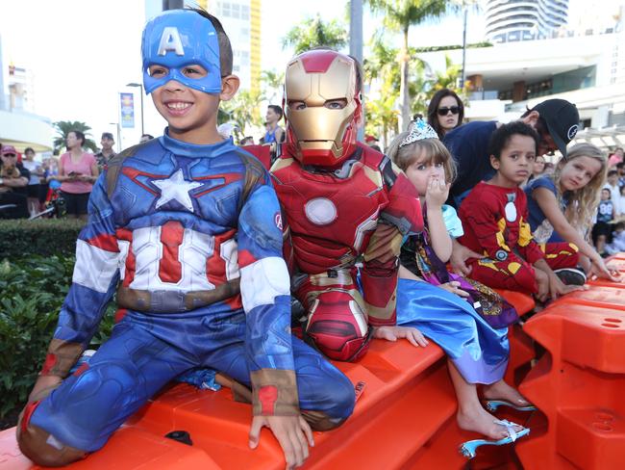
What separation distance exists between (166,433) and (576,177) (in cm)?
285

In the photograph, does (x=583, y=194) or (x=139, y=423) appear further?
(x=583, y=194)

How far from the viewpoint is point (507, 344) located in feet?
7.39

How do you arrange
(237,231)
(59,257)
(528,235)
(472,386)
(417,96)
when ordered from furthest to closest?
(417,96), (59,257), (528,235), (472,386), (237,231)

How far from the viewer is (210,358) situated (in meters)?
1.42

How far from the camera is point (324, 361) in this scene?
54.7 inches

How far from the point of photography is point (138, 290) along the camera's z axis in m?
1.40

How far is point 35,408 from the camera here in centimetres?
110

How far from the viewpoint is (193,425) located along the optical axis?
1235 millimetres

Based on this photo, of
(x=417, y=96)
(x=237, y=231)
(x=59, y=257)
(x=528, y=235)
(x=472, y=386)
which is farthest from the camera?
(x=417, y=96)

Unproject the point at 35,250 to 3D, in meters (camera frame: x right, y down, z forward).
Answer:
(-2.66, 0.15, 4.93)

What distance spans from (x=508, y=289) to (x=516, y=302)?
0.12 m

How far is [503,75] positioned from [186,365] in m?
39.1

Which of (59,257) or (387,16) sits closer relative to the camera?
(59,257)

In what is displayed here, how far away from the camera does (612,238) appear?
8445 mm

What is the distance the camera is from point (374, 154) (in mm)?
1803

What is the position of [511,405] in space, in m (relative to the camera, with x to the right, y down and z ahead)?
(0.88, 0.76, 2.28)

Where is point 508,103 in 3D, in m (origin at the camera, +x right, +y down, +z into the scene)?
(13.08, -8.77, 34.28)

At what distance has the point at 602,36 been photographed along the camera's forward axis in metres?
33.5

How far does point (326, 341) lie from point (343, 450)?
328mm

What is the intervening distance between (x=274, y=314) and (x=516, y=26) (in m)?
84.2

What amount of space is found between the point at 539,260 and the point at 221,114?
30404 mm

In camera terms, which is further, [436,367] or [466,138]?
[466,138]
